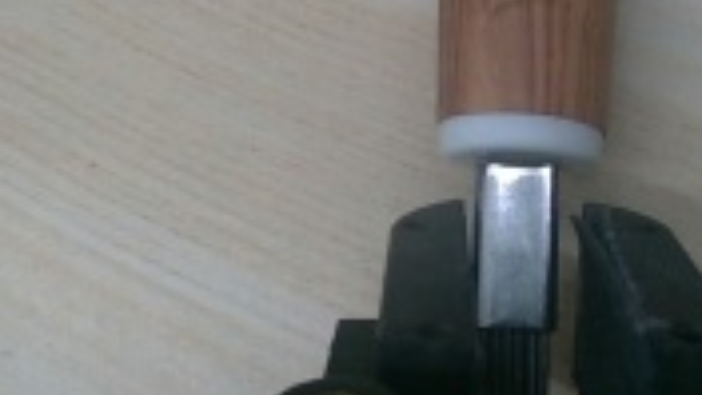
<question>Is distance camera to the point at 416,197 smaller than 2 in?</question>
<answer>No</answer>
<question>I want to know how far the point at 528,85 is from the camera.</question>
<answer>Approximately 3.3 in</answer>
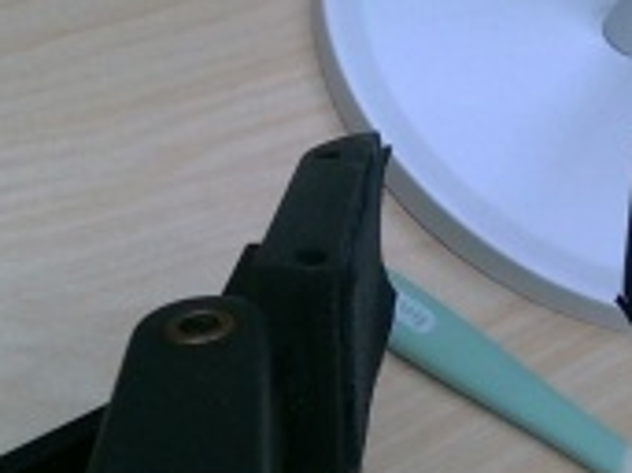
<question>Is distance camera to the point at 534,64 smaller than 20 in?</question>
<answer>Yes</answer>
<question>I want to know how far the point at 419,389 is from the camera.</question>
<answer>Approximately 8.0 in</answer>
